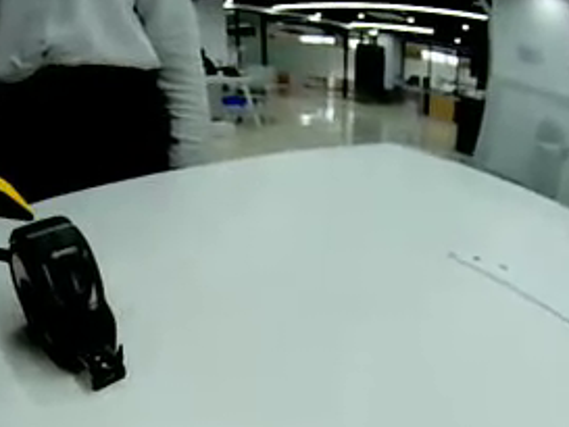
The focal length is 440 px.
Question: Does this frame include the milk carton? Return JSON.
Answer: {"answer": false}

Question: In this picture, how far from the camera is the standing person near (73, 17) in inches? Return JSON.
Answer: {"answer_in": 27.1}

